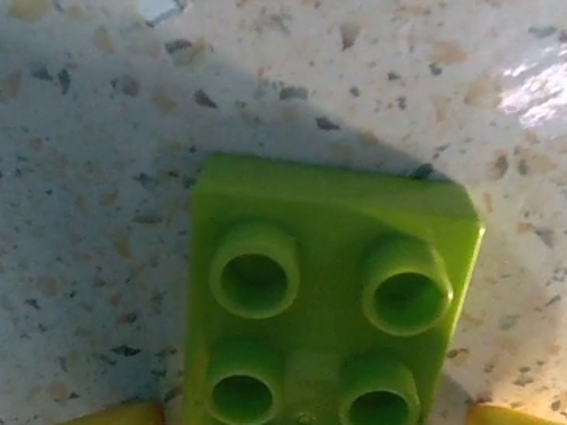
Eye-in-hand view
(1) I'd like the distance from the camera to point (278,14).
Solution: Measured from the camera, point (278,14) is 6.5 cm away.
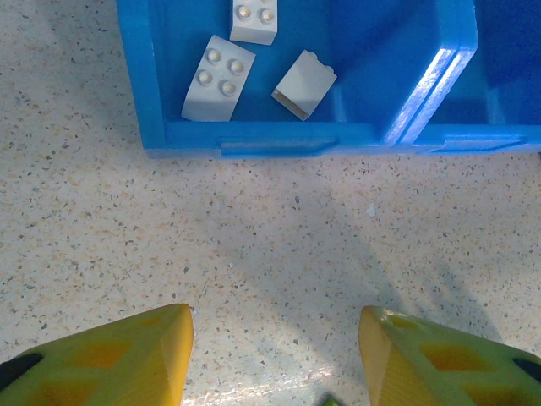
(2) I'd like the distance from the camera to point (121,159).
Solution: Measured from the camera, point (121,159) is 22.1 cm away.
